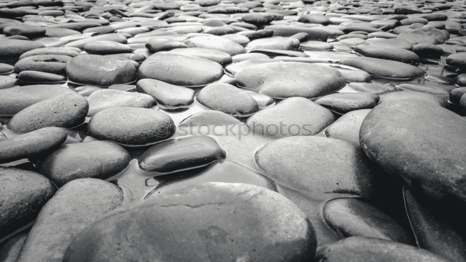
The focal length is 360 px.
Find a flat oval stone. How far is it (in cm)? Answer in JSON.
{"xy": [374, 251], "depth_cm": 31.4}
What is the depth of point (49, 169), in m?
0.442
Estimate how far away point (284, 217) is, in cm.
32.7
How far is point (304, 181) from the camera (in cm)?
44.2
